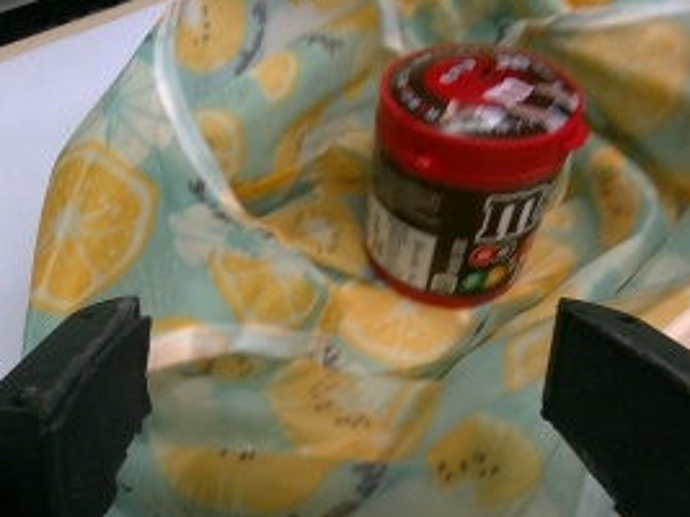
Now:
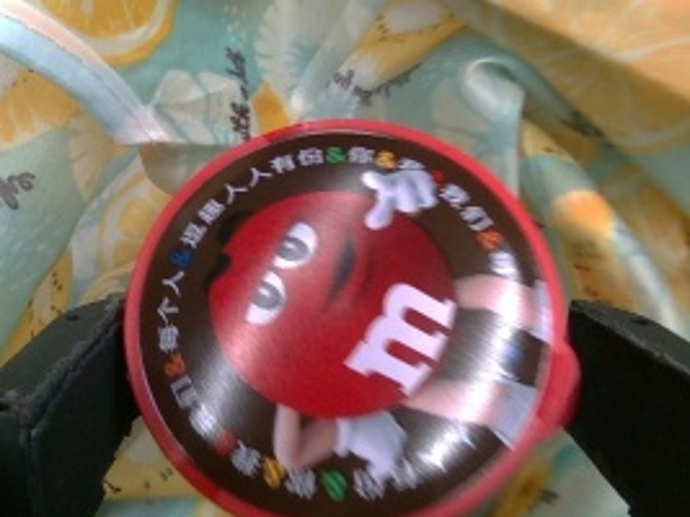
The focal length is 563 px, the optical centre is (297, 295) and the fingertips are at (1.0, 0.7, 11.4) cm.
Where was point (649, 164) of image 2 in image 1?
[648, 141]
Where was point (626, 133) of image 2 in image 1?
[634, 121]
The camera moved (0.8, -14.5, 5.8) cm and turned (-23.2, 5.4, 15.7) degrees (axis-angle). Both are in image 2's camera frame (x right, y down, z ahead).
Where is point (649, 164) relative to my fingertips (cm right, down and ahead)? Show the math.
Same point in image 1: (648, 141)
Lens distortion: small
With the camera's turn undone = (648, 141) rotated by (23.2, -5.4, -15.7) degrees = (560, -244)
Disparity in y = -244 - 164 = -408 px
Pixels from centre = -244 - 295 = -539 px
Depth = (focal length * move down - pixels from centre * move ahead) / disparity = (563 * (-14.5) - (-539) * 5.8) / (-408) = (-8163.5 - (-3126.2)) / (-408) = -5037.3 / (-408) = 12.3 cm
Right of the camera = (x - centre x) * depth / focal length = (649 - 297) * 12.3 / 563 = 7.7 cm
Down from the camera = (y - centre y) * depth / focal length = (164 - 295) * 12.3 / 563 = -2.9 cm
Offset = (right, down, depth) - fingertips = (7.7, -2.9, 12.3) - (1.0, 0.7, 11.4) = (6.7, -3.6, 0.9) cm
Between the fingers? no
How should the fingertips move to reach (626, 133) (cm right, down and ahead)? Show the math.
Same point in image 1: (634, 121)
Lens distortion: small
With the camera's turn undone = (634, 121) rotated by (23.2, -5.4, -15.7) degrees = (542, -271)
Disparity in y = -271 - 133 = -404 px
Pixels from centre = -271 - 295 = -566 px
Depth = (focal length * move down - pixels from centre * move ahead) / disparity = (563 * (-14.5) - (-566) * 5.8) / (-404) = (-8163.5 - (-3282.8)) / (-404) = -4880.7 / (-404) = 12.1 cm
Right of the camera = (x - centre x) * depth / focal length = (626 - 297) * 12.1 / 563 = 7.1 cm
Down from the camera = (y - centre y) * depth / focal length = (133 - 295) * 12.1 / 563 = -3.5 cm
Offset = (right, down, depth) - fingertips = (7.1, -3.5, 12.1) - (1.0, 0.7, 11.4) = (6.1, -4.2, 0.7) cm
Between the fingers? no
